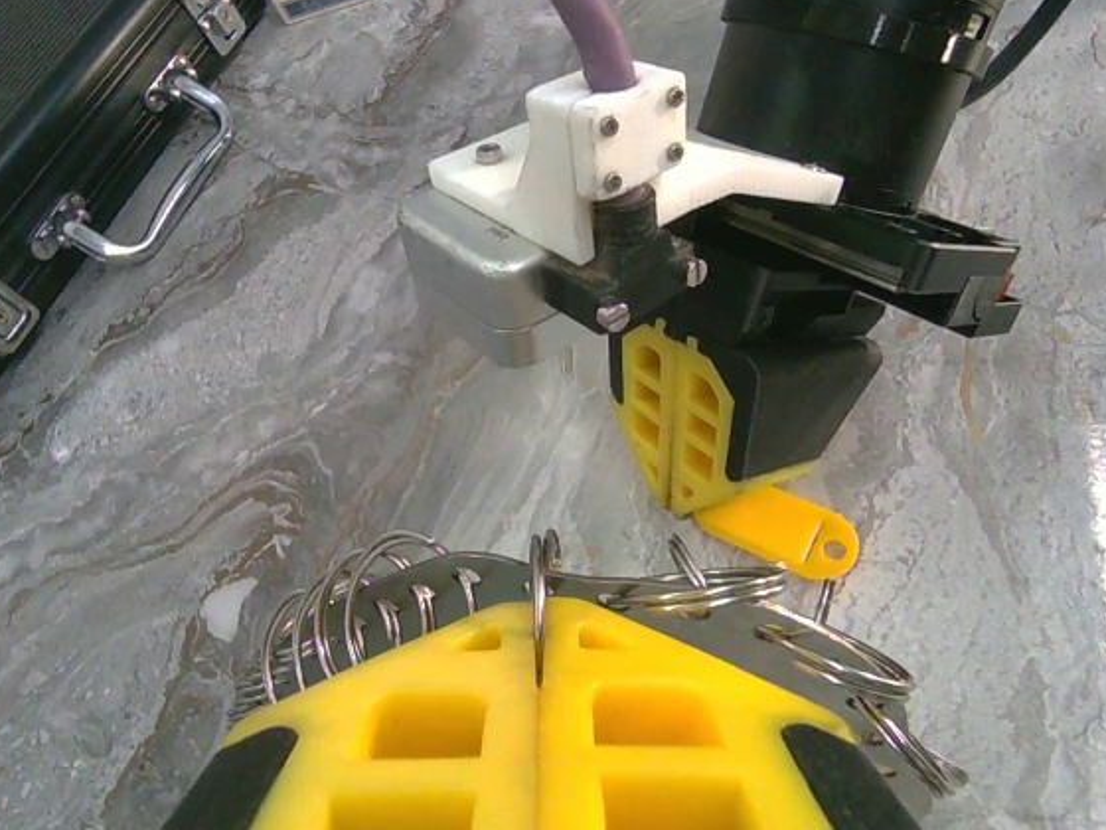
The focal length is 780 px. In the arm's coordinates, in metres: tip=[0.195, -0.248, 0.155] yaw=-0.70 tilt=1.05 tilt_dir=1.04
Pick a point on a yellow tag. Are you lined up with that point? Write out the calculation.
Yellow tag: at (781, 526)
Spot straight below the gripper: (678, 766)
Offset right in the picture: about 0.036 m
Offset up in the picture: about 0.059 m
Picture right, in the arm's axes = (cos(yaw), sin(yaw)) = (cos(-0.70), sin(-0.70)) = (0.765, -0.644)
Picture up, in the arm's axes = (-sin(yaw), cos(yaw)) = (0.644, 0.765)
Move = offset right * picture right + offset up * picture up = 0.036 * (0.765, -0.644) + 0.059 * (0.644, 0.765) = (0.066, 0.022) m
Goal = tip + move = (0.195, -0.248) + (0.066, 0.022) = (0.261, -0.226) m
Length of the move = sqrt(0.066^2 + 0.022^2) = 0.070 m
Lined up (within 0.02 m)? 0.070 >= 0.02, so no
